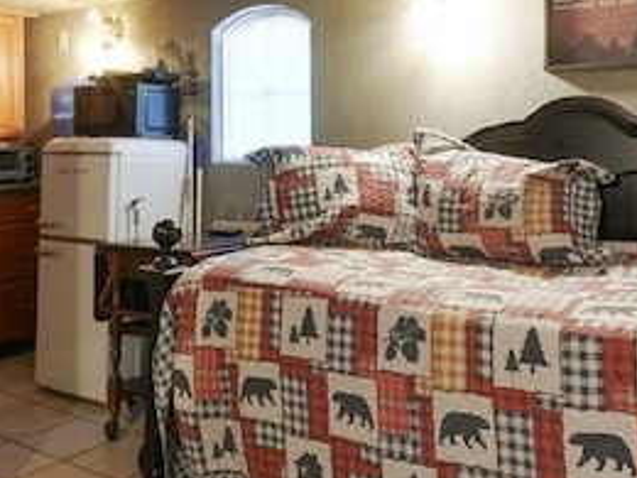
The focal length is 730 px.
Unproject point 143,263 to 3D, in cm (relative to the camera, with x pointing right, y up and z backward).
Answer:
(-73, -9, -304)

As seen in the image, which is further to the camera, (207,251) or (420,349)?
(207,251)

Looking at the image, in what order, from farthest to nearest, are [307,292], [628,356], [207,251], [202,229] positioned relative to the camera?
[202,229] → [207,251] → [307,292] → [628,356]

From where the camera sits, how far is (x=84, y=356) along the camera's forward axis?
11.7 feet

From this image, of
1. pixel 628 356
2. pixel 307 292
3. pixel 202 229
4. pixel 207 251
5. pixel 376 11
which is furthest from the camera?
pixel 202 229

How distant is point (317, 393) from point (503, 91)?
1.65 metres

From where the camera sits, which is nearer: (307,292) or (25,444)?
(307,292)

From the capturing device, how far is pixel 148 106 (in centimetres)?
387

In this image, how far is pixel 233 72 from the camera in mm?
4042

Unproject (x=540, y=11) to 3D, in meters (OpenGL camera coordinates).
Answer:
(0.93, 0.96, -2.94)

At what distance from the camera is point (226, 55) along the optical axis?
13.2 feet

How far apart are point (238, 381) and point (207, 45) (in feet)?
7.59

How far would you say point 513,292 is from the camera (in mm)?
2007

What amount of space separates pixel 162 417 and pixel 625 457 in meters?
1.42

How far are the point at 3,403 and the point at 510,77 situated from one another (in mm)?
2797

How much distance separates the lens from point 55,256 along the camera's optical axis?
3626 mm

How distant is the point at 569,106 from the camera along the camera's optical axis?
110 inches

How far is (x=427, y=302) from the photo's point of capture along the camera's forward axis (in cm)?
196

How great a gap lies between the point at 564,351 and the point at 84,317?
2462 mm

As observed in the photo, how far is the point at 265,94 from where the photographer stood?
397 cm

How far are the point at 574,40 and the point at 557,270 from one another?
107cm

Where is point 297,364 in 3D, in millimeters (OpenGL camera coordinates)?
(-61, -337, -2118)

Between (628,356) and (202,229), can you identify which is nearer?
(628,356)
